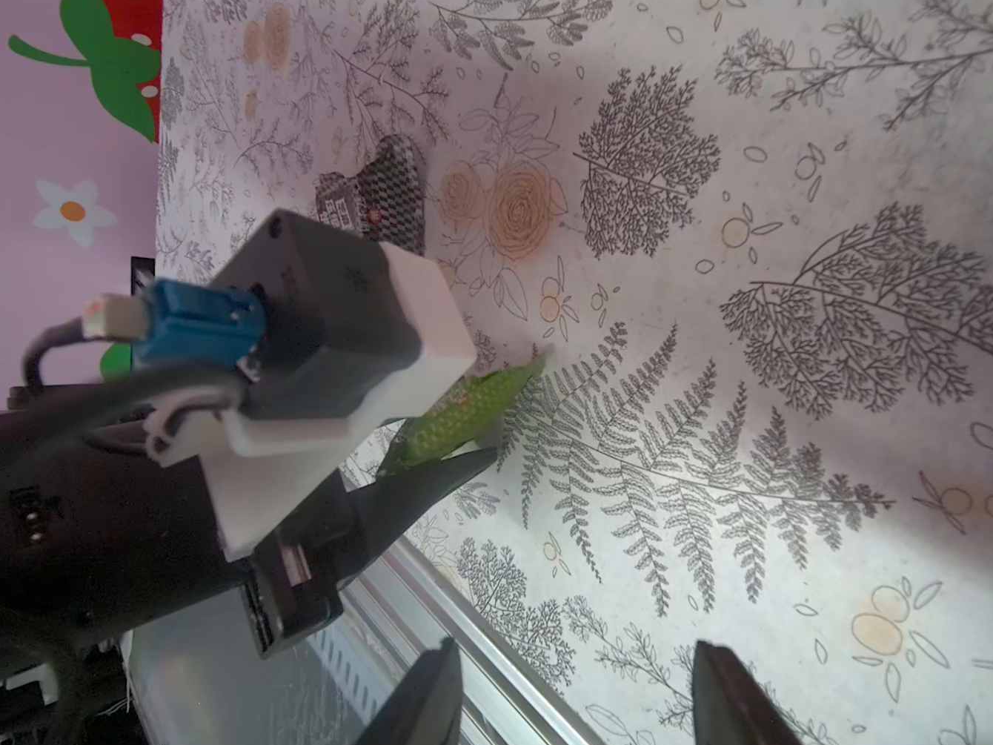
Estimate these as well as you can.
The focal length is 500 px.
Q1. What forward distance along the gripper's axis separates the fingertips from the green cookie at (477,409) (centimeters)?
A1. 12.5 centimeters from the fingertips.

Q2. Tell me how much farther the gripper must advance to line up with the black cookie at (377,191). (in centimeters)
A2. 21.4 centimeters or so.

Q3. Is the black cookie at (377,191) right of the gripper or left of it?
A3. The answer is left.

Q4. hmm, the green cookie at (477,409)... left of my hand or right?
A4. Pretty sure it's left.

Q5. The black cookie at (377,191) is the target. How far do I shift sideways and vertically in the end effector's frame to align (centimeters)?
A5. Move the gripper 10.3 centimeters left and 6.1 centimeters up.

